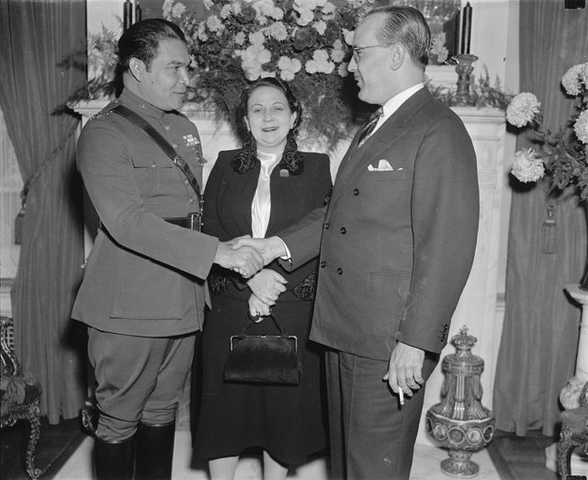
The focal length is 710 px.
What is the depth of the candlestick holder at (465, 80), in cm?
375.6
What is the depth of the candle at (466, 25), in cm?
368.8
